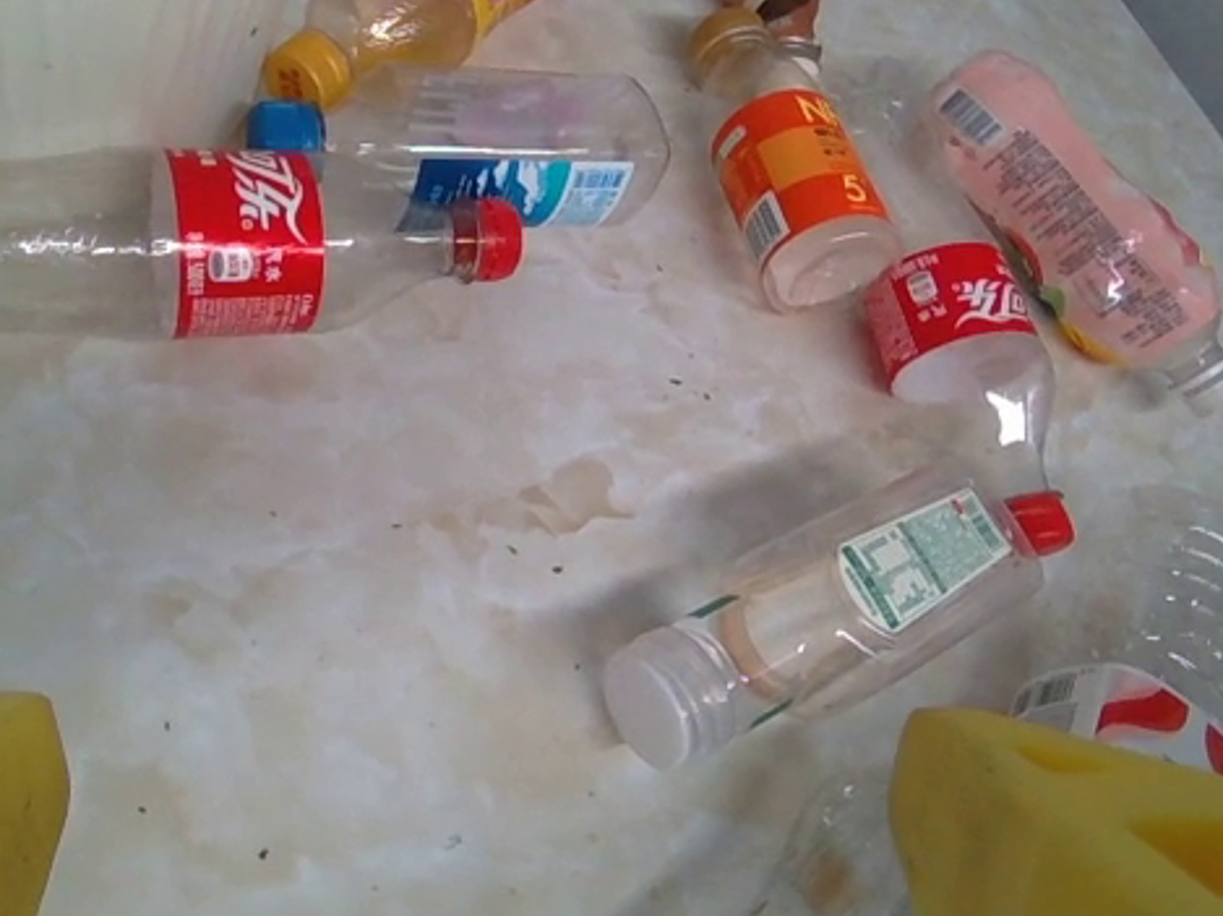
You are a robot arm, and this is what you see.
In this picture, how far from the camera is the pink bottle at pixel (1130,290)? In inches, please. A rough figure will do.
Around 19 in

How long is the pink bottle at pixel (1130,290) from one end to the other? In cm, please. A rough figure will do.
Around 21 cm

